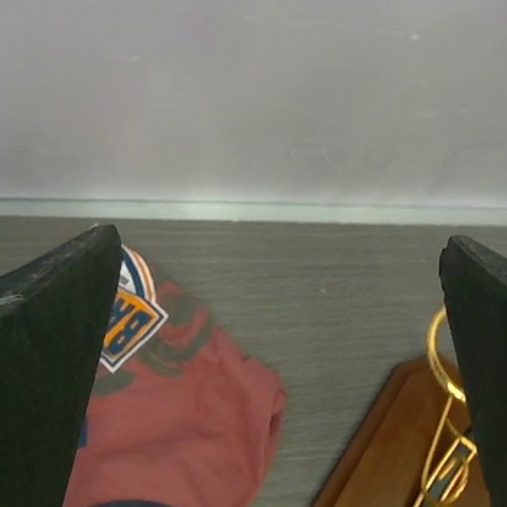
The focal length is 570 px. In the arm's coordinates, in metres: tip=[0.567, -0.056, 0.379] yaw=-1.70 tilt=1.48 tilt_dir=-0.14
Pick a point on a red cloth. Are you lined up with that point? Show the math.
Red cloth: at (182, 425)
Spot straight below the gripper: (186, 442)
Gap right in the image ~ -0.005 m
Gap up in the image ~ 0.013 m
Image right, in the arm's axes = (cos(yaw), sin(yaw)) = (cos(-1.70), sin(-1.70)) = (-0.129, -0.992)
Image up, in the arm's axes = (-sin(yaw), cos(yaw)) = (0.992, -0.129)
Move = gap right * image right + gap up * image up = -0.005 * (-0.129, -0.992) + 0.013 * (0.992, -0.129) = (0.014, 0.003) m
New position = tip + move = (0.567, -0.056) + (0.014, 0.003) = (0.581, -0.053) m
Length of the move = sqrt(0.014**2 + 0.003**2) = 0.014 m
Lined up (within 0.02 m)? 0.014 < 0.02, so yes
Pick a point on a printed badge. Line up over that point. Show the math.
Printed badge: at (137, 317)
Spot straight below the gripper: (186, 442)
Gap right in the image ~ -0.050 m
Gap up in the image ~ 0.093 m
Image right, in the arm's axes = (cos(yaw), sin(yaw)) = (cos(-1.70), sin(-1.70)) = (-0.129, -0.992)
Image up, in the arm's axes = (-sin(yaw), cos(yaw)) = (0.992, -0.129)
Move = gap right * image right + gap up * image up = -0.050 * (-0.129, -0.992) + 0.093 * (0.992, -0.129) = (0.099, 0.038) m
New position = tip + move = (0.567, -0.056) + (0.099, 0.038) = (0.666, -0.018) m
Length of the move = sqrt(0.099**2 + 0.038**2) = 0.106 m
Lined up already (within 0.02 m)? 0.106 >= 0.02, so no
